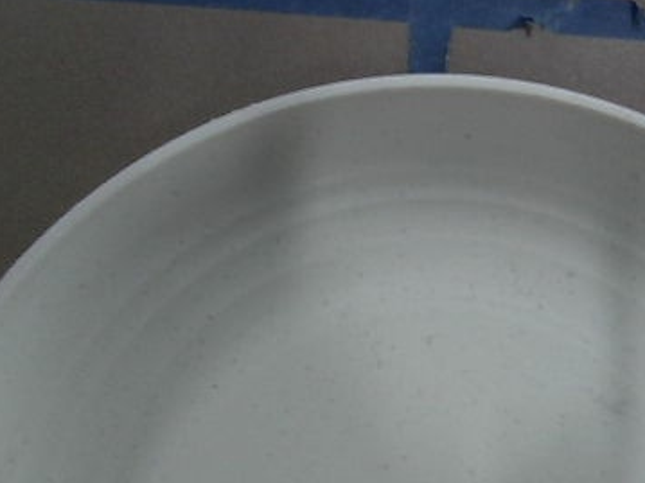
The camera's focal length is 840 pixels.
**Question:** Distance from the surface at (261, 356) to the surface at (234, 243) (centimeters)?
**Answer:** 2.4 cm.

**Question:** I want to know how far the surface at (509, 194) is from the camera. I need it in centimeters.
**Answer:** 17.1 cm.

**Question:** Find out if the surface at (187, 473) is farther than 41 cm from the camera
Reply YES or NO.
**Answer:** NO.

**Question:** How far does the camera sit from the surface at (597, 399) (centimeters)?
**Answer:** 16.7 cm.

